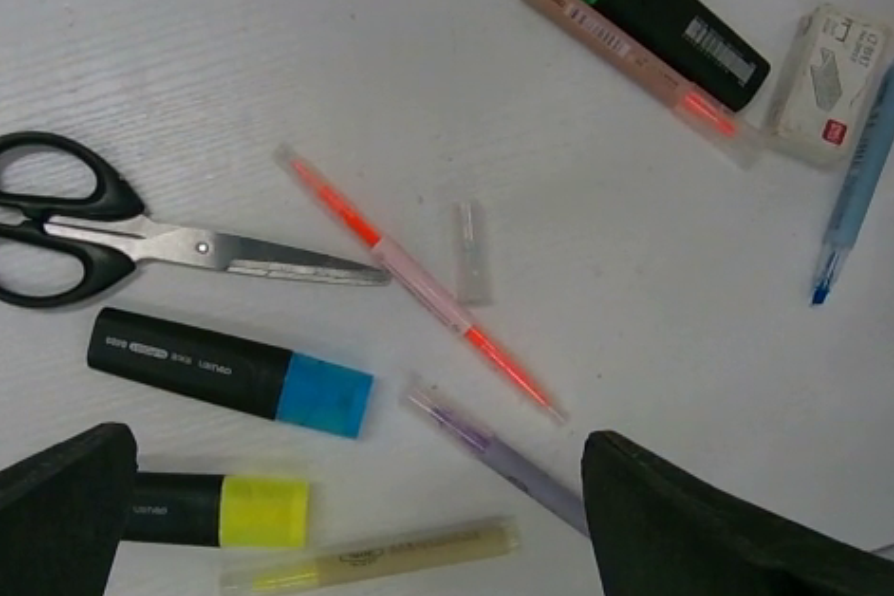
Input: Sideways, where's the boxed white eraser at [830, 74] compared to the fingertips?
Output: It's 7.0 inches to the right.
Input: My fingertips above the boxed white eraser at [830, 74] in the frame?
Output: No.
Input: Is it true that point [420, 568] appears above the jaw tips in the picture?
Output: No.
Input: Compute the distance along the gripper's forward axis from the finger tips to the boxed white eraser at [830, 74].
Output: I'd say 7.3 inches.
